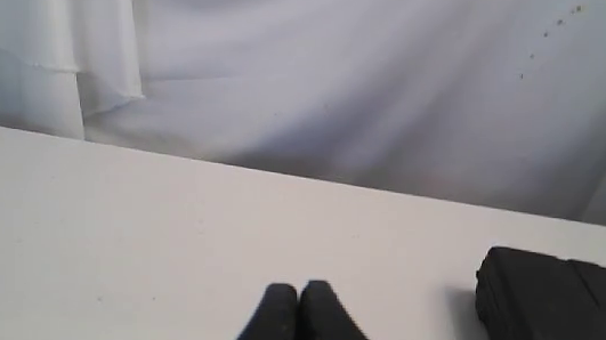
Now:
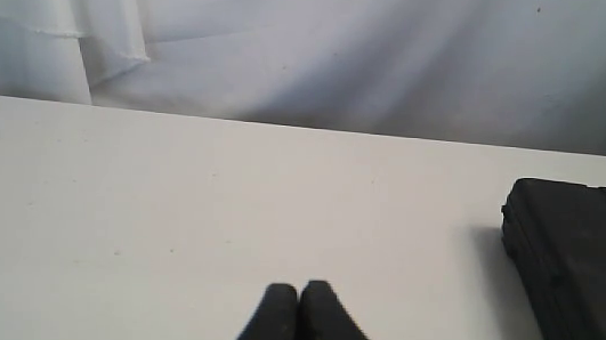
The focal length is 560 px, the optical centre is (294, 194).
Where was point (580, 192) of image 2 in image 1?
[550, 264]
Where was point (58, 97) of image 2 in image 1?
[52, 130]
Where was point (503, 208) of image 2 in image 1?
[478, 273]
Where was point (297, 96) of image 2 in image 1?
[286, 142]
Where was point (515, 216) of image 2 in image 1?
[488, 282]
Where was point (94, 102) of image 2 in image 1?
[87, 136]
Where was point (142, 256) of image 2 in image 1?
[125, 302]
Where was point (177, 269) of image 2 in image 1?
[159, 318]
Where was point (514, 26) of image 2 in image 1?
[496, 91]
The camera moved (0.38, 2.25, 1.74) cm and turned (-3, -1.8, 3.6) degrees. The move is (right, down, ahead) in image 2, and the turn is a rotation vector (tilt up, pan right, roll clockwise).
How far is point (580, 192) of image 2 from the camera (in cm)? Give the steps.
In image 1: (550, 264)
Lens distortion: small
Corrected for the turn = (550, 264) rotated by (3, 1.8, -3.6) degrees = (573, 218)
Disparity in y = 218 - 192 = 26 px
Pixels from centre = 218 - 194 = 24 px
Depth = (focal length * move down - pixels from centre * move ahead) / disparity = (560 * 2.25 - 24 * 1.74) / 26 = (1260 - 41.76) / 26 = 1218.24 / 26 = 46.9 cm
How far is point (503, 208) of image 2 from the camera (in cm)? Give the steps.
In image 1: (478, 273)
Lens distortion: small
Corrected for the turn = (478, 273) rotated by (3, 1.8, -3.6) degrees = (500, 232)
Disparity in y = 232 - 208 = 24 px
Pixels from centre = 232 - 194 = 38 px
Depth = (focal length * move down - pixels from centre * move ahead) / disparity = (560 * 2.25 - 38 * 1.74) / 24 = (1260 - 66.12) / 24 = 1193.88 / 24 = 49.7 cm
